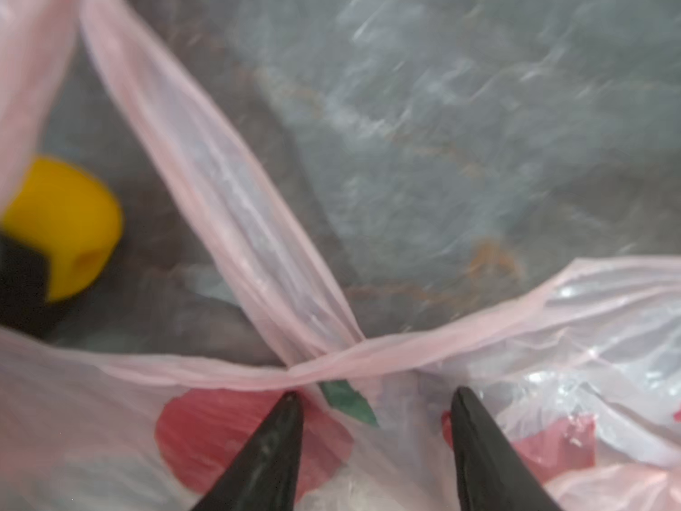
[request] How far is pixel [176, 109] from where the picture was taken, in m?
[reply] 0.08 m
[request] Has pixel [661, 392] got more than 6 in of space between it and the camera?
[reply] nope
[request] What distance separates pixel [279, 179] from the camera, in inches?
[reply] 3 in
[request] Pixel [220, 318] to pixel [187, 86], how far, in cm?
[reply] 6 cm
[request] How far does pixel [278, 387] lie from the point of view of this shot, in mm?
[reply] 89 mm
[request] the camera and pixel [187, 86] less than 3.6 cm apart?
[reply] nope
